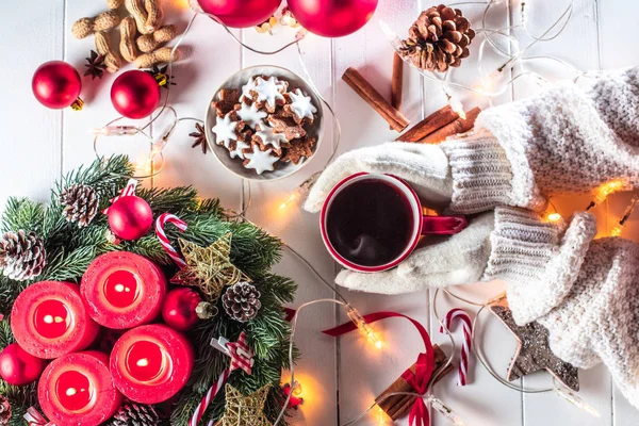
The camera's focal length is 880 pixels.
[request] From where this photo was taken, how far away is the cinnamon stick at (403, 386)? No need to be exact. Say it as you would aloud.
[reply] Seventy-nine centimetres
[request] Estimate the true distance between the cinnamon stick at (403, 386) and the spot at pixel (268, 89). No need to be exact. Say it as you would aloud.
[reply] Twenty-nine centimetres
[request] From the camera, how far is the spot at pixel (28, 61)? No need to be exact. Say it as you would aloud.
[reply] Eighty-one centimetres
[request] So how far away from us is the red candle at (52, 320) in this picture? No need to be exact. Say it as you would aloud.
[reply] Seventy centimetres
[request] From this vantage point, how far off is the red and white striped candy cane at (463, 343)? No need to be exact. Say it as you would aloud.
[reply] Seventy-nine centimetres
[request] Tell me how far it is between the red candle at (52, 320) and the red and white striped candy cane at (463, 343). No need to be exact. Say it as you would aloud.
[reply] Thirty-six centimetres
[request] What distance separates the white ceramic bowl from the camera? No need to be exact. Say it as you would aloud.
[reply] Seventy-seven centimetres
